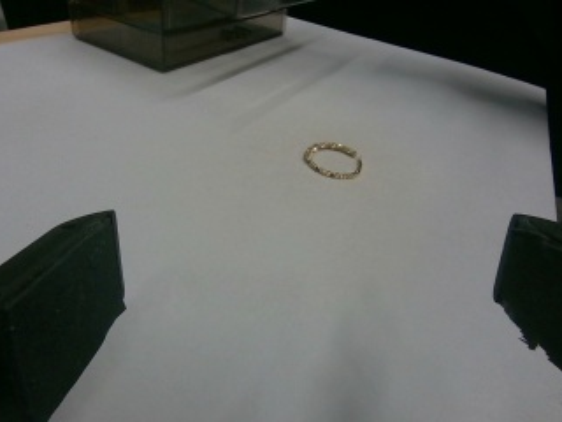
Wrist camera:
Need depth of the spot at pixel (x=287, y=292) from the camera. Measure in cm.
18.4

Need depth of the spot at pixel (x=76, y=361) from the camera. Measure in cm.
7.3

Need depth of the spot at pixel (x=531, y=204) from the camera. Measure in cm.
27.9

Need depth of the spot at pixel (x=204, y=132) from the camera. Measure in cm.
29.1

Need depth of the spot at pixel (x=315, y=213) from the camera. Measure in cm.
23.4

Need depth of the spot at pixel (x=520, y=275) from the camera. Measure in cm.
8.2

